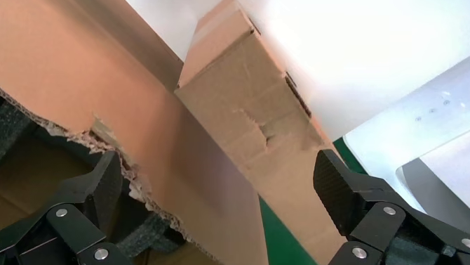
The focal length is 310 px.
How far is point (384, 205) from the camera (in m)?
0.109
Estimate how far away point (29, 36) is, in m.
0.274
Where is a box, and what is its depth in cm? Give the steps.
Pixel: (237, 93)
Opposite edges: (234, 161), (308, 108)
Apparent size = sqrt((308 - 234)^2 + (161 - 108)^2) = 91 px
Physical size ≈ 5.2 cm
Depth = focal length * physical size / apparent size = 310 * 5.2 / 91 = 17.7 cm
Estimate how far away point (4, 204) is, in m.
0.459
